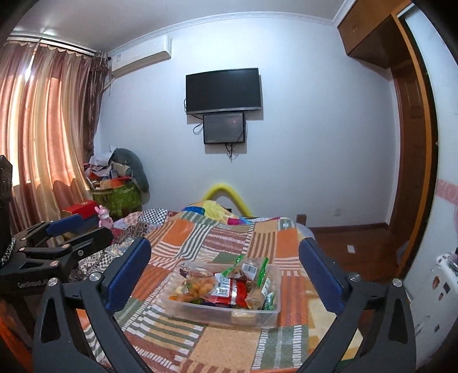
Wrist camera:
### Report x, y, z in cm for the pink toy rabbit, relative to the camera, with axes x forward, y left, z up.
(103.6, 84.9, -18.6)

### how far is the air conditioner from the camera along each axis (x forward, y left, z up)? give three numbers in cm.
(141.2, 93.6, 147.8)

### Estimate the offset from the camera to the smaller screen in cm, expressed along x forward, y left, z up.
(155.1, -0.7, 57.0)

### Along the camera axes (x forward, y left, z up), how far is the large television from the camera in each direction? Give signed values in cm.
(145.9, 0.3, 92.9)

